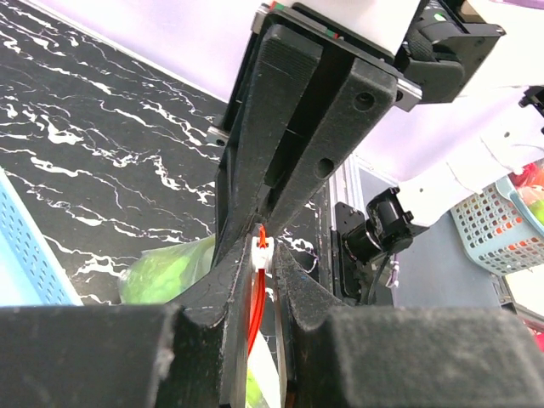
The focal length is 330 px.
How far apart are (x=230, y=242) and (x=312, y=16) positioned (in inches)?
4.02

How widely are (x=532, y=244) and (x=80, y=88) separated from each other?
2.961ft

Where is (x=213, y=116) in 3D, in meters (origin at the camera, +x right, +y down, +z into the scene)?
(-0.097, -0.167, 0.618)

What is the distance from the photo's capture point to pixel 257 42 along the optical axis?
0.451 feet

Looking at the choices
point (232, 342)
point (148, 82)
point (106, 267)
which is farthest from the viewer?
point (148, 82)

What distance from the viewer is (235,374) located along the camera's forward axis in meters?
0.079

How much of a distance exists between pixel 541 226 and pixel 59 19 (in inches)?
38.05

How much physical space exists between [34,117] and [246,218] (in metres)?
0.417

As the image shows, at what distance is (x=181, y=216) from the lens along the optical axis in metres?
0.461

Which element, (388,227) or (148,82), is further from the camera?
(148,82)

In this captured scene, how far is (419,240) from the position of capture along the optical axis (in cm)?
75.2

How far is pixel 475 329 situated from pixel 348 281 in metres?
0.535

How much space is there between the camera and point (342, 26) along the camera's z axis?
0.130 metres

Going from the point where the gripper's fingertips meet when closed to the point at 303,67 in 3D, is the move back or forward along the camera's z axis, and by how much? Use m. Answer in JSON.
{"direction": "back", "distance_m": 0.025}

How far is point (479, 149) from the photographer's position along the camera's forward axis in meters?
0.413

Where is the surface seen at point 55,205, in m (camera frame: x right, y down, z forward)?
(-0.242, -0.001, 0.380)

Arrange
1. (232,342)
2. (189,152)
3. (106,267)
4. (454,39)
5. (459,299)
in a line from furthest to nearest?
(459,299) → (189,152) → (106,267) → (454,39) → (232,342)

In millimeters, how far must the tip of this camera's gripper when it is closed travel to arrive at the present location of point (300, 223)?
435

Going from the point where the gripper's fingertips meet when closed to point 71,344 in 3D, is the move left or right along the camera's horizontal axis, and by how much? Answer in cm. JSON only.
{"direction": "left", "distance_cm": 1.6}

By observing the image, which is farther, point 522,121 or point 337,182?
point 337,182

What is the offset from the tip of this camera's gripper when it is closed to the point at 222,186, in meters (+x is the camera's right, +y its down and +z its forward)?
(-0.024, -0.030, 0.048)

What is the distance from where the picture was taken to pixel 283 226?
0.528ft

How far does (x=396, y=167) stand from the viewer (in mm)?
830

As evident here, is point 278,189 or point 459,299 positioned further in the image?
point 459,299

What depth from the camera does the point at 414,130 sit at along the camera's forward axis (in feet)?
2.443

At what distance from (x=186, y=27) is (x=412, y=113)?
0.490 meters

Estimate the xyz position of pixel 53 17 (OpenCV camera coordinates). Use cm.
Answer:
(-35.2, -31.2, 54.4)
